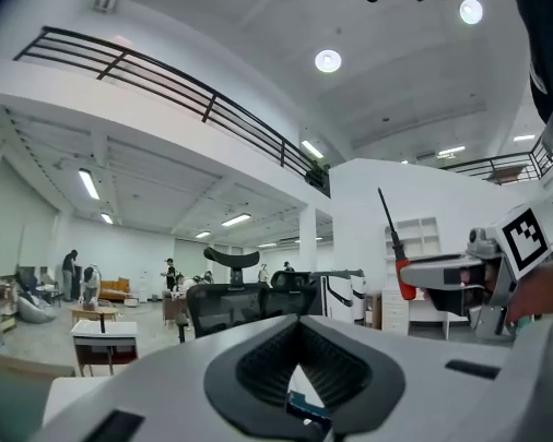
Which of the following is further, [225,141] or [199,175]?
[199,175]

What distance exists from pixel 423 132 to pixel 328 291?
21.269 feet

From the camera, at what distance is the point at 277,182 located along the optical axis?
261.6 cm

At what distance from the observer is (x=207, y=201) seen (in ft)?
10.771

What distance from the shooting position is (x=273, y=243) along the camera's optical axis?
6.256 meters

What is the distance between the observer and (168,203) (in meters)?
3.590

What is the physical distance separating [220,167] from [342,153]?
4.541 metres

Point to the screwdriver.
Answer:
(409, 293)

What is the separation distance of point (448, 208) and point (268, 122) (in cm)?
369.9

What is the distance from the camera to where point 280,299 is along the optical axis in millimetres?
1229

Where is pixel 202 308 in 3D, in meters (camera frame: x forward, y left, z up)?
(0.831, 0.429, -0.484)

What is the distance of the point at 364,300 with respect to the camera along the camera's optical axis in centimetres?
222.2

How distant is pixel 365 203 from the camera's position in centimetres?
313.4

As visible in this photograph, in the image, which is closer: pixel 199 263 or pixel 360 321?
pixel 360 321

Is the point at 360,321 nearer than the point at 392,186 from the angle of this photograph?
Yes

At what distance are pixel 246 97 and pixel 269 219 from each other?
9.766 feet

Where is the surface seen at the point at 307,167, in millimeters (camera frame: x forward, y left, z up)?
(3725, -703, 1257)

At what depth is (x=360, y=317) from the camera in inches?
84.16
